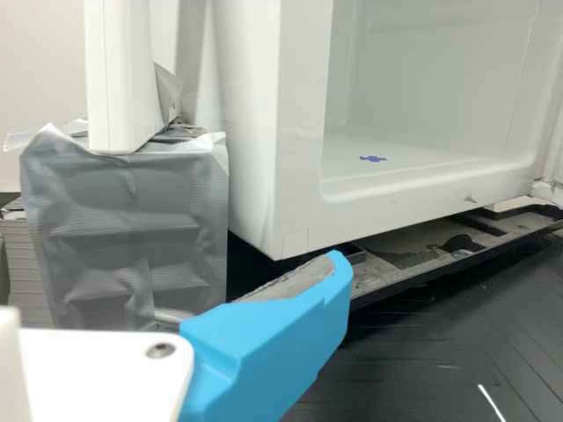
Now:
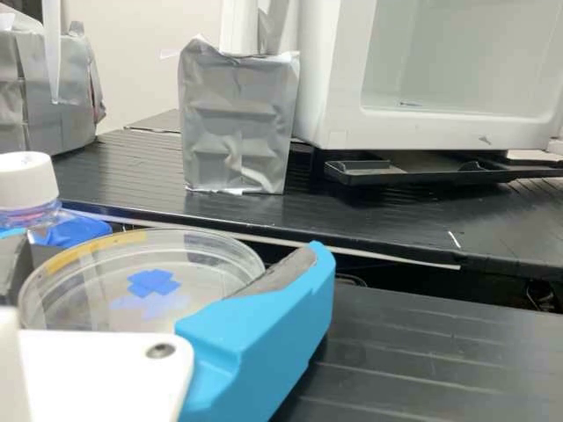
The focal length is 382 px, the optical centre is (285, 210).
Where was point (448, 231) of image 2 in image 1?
[477, 385]
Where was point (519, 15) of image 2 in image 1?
[480, 39]
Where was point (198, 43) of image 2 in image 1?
[49, 140]
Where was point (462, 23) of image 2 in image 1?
[411, 49]
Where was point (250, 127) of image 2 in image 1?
[160, 252]
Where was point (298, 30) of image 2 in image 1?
[220, 88]
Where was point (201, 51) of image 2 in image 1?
[56, 151]
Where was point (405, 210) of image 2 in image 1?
[403, 337]
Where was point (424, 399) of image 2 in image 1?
out of view
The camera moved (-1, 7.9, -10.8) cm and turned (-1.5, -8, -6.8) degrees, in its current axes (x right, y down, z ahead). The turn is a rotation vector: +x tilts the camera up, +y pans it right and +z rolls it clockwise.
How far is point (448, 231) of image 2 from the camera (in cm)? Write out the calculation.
In image 1: (477, 385)
Lens distortion: small
Without the rotation = (477, 385) rotated by (1.5, 8, 6.8) degrees = (522, 413)
Disparity in y = 413 - 231 = 182 px
Pixels from centre = 413 - 210 = 203 px
Depth = (focal length × move down - pixels from centre × move ahead) / disparity = (382 × 7.9 - 203 × (-10.8)) / 182 = (3017.8 - (-2192.4)) / 182 = 5210.2 / 182 = 28.6 cm
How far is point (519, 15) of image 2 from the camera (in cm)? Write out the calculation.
In image 1: (480, 39)
Lens distortion: small
Without the rotation = (480, 39) rotated by (1.5, 8, 6.8) degrees = (578, 41)
Disparity in x = 578 - 519 = 59 px
Pixels from centre = 578 - 285 = 293 px
Depth = (focal length × move right - pixels from centre × move ahead) / disparity = (382 × (-1) - 293 × (-10.8)) / 59 = (-382 - (-3164.4)) / 59 = 2782.4 / 59 = 47.2 cm
